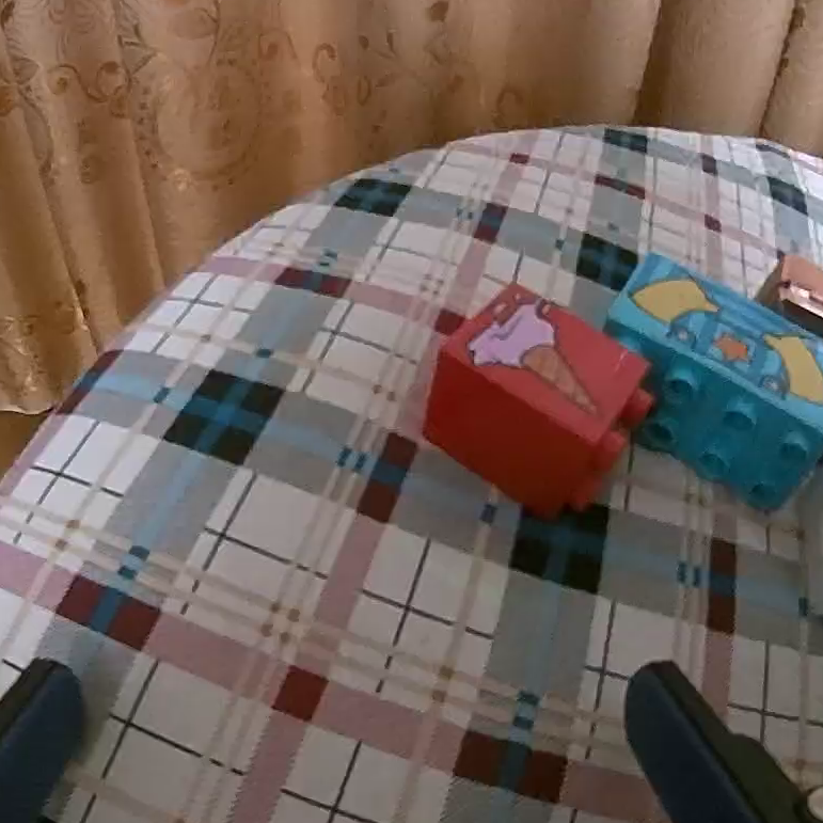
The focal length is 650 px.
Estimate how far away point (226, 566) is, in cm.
12.9
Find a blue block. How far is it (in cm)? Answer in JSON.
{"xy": [747, 390], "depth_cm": 12.8}
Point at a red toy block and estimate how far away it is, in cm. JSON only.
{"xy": [540, 399], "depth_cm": 12.5}
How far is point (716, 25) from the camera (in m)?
0.272
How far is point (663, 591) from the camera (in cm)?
13.2
